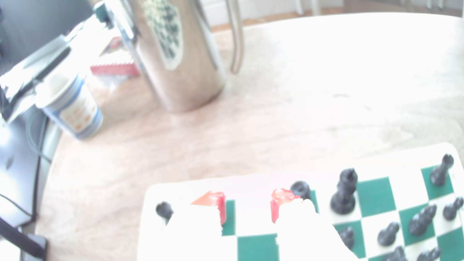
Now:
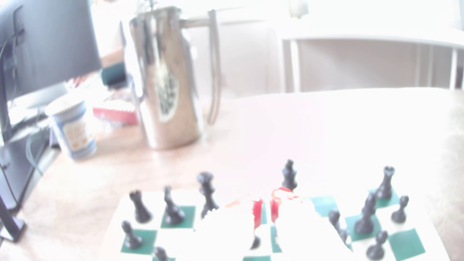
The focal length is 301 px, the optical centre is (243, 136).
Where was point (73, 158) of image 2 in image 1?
[79, 138]
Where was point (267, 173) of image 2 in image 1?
[312, 145]
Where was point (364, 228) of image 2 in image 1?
[417, 229]
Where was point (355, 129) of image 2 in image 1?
[402, 74]
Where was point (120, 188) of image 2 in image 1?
[141, 177]
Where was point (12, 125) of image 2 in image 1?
[10, 98]
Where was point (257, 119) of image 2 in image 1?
[288, 57]
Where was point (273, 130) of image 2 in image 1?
[310, 73]
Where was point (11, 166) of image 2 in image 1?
[15, 161]
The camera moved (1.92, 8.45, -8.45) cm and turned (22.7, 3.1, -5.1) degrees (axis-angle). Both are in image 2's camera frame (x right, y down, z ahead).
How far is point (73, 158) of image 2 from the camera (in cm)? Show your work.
In image 1: (79, 138)
Lens distortion: too large to triangulate
Estimated depth ~ 41.1 cm
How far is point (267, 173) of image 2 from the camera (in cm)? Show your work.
In image 1: (312, 145)
Lens distortion: small
With the camera's turn undone = (312, 145) rotated by (-22.7, -3.1, 5.1) degrees = (294, 278)
Disparity in y = 278 - 173 = 105 px
Pixels from centre = 278 - 136 = 142 px
Depth = (focal length * move down - pixels from centre * move ahead) / disparity = (301 * 8.45 - 142 * (-8.45)) / 105 = (2543.45 - (-1199.9)) / 105 = 3743.35 / 105 = 35.7 cm
